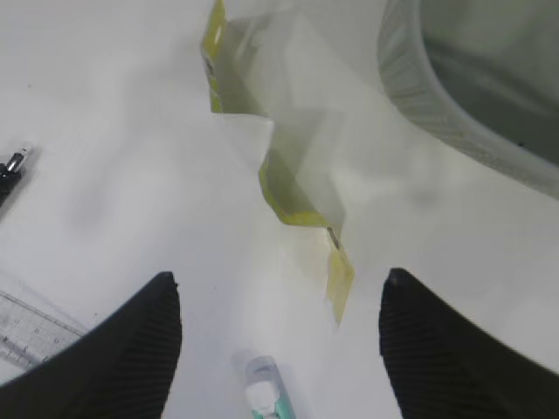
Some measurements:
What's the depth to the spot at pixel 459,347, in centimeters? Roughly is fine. Around 8 cm.
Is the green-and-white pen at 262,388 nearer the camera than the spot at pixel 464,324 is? No.
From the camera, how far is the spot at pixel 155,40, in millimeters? Around 195 mm.
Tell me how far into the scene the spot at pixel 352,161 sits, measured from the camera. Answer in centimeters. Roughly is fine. Around 20 cm.
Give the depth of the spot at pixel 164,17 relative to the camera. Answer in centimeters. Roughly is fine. Around 19 cm.
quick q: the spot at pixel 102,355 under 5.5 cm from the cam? No.
